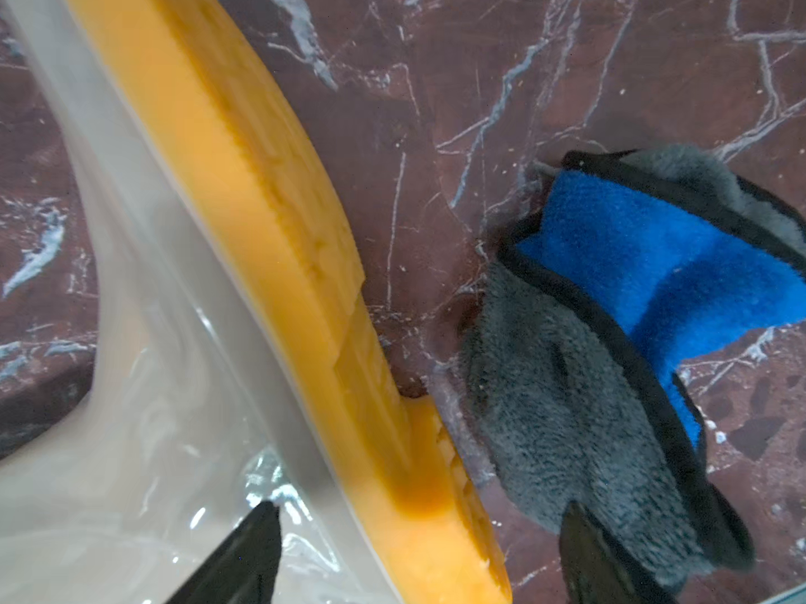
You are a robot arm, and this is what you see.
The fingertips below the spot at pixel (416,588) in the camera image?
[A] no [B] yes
[A] no

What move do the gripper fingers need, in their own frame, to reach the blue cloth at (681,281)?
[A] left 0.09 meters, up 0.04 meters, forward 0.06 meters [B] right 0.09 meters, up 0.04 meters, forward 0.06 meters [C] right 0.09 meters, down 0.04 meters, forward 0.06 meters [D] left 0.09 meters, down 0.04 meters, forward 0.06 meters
[B] right 0.09 meters, up 0.04 meters, forward 0.06 meters

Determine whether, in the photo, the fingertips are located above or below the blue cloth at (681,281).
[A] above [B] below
[B] below

